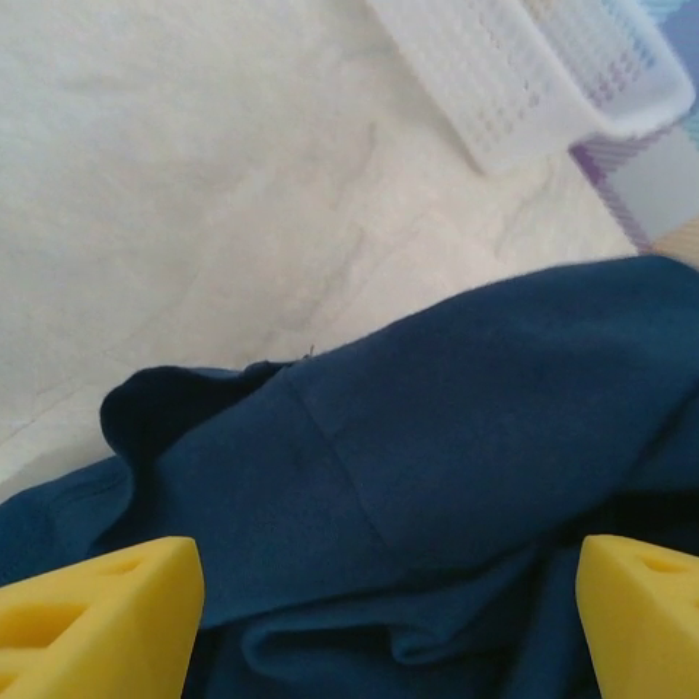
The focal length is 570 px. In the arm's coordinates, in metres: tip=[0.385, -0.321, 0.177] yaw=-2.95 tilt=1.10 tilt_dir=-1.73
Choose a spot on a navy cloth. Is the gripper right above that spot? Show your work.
Navy cloth: pixel (388, 495)
Where the gripper would land: (231, 610)
Error right in the picture ≈ 0.019 m
Error up in the picture ≈ 0.022 m
Picture right, in the arm's axes = (cos(yaw), sin(yaw)) = (cos(-2.95), sin(-2.95)) = (-0.982, -0.190)
Picture up, in the arm's axes = (-sin(yaw), cos(yaw)) = (0.190, -0.982)
Move = error right · picture right + error up · picture up = 0.019 · (-0.982, -0.190) + 0.022 · (0.190, -0.982) = (-0.014, -0.025) m
Goal = tip + move = (0.385, -0.321) + (-0.014, -0.025) = (0.371, -0.346) m
Distance to move = √((-0.014)² + (-0.025)²) = 0.029 m
Lined up (within 0.02 m)? 0.029 ≥ 0.02, so no
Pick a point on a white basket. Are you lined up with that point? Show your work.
White basket: pixel (530, 79)
Where the gripper would land: (231, 610)
Error right in the picture ≈ 0.147 m
Error up in the picture ≈ 0.316 m
Picture right, in the arm's axes = (cos(yaw), sin(yaw)) = (cos(-2.95), sin(-2.95)) = (-0.982, -0.190)
Picture up, in the arm's axes = (-sin(yaw), cos(yaw)) = (0.190, -0.982)
Move = error right · picture right + error up · picture up = 0.147 · (-0.982, -0.190) + 0.316 · (0.190, -0.982) = (-0.084, -0.338) m
Goal = tip + move = (0.385, -0.321) + (-0.084, -0.338) = (0.301, -0.659) m
Distance to move = √((-0.084)² + (-0.338)²) = 0.348 m
Lined up (within 0.02 m)? 0.348 ≥ 0.02, so no
